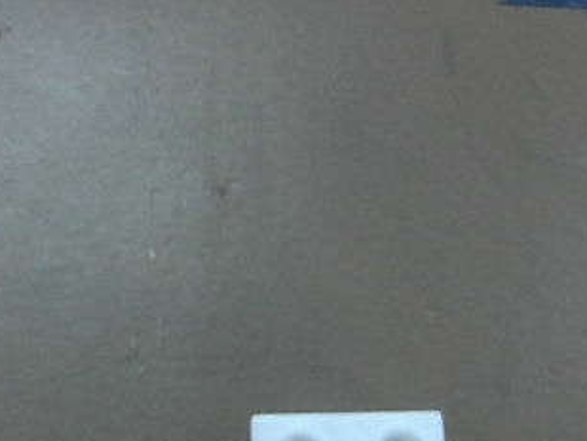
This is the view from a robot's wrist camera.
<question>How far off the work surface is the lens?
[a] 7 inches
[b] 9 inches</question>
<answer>[a] 7 inches</answer>
